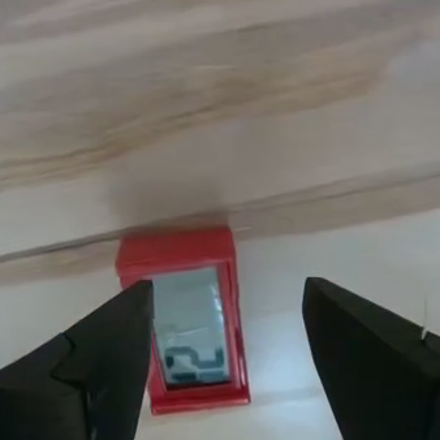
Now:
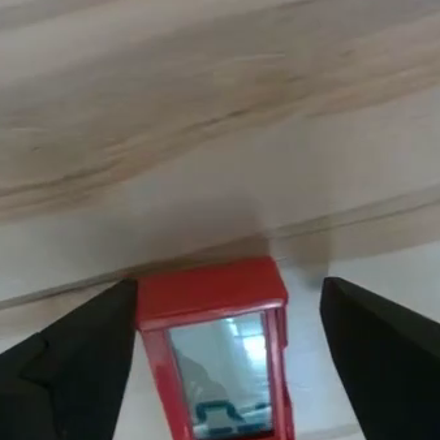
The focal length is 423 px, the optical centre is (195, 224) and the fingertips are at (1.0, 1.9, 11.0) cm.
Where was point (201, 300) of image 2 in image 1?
[170, 256]
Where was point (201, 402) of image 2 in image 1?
[169, 348]
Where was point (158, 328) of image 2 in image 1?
[133, 275]
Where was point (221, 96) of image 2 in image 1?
[193, 96]
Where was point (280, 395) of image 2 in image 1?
[234, 343]
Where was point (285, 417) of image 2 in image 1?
[239, 364]
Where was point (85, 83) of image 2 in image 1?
[91, 81]
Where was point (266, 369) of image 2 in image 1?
[222, 319]
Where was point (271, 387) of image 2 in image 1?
[227, 336]
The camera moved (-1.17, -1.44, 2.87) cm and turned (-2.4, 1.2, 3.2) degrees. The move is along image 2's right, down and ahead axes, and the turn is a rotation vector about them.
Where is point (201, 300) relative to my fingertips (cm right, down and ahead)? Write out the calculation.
Same point in image 1: (170, 256)
Lens distortion: small
With the camera's turn undone = (170, 256) rotated by (2.4, -1.2, -3.2) degrees = (163, 240)
Disparity in y = 240 − 300 = -60 px
Pixels from centre = 240 − 224 = 16 px
Depth = (focal length × move down − pixels from centre × move ahead) ÷ disparity = (423 × (-1.44) − 16 × 2.87) ÷ (-60) = (-609.12 − 45.92) ÷ (-60) = -655.04 ÷ (-60) = 10.9 cm
Right of the camera = (x − centre x) × depth ÷ focal length = (201 − 195) × 10.9 ÷ 423 = 0.2 cm
Down from the camera = (y − centre y) × depth ÷ focal length = (300 − 224) × 10.9 ÷ 423 = 2.0 cm
Offset = (right, down, depth) − fingertips = (0.2, 2.0, 10.9) − (1.0, 1.9, 11.0) = (-0.8, 0.1, -0.1) cm
Would closing now pinch that exact spot? yes
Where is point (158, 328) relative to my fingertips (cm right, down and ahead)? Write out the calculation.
Same point in image 1: (133, 275)
Lens distortion: small
With the camera's turn undone = (133, 275) rotated by (2.4, -1.2, -3.2) degrees = (127, 261)
Disparity in y = 261 − 328 = -67 px
Pixels from centre = 261 − 224 = 37 px
Depth = (focal length × move down − pixels from centre × move ahead) ÷ disparity = (423 × (-1.44) − 37 × 2.87) ÷ (-67) = (-609.12 − 106.19) ÷ (-67) = -715.31 ÷ (-67) = 10.7 cm
Right of the camera = (x − centre x) × depth ÷ focal length = (158 − 195) × 10.7 ÷ 423 = -0.9 cm
Down from the camera = (y − centre y) × depth ÷ focal length = (328 − 224) × 10.7 ÷ 423 = 2.6 cm
Offset = (right, down, depth) − fingertips = (-0.9, 2.6, 10.7) − (1.0, 1.9, 11.0) = (-1.9, 0.7, -0.3) cm
Would closing now pinch that exact spot? yes
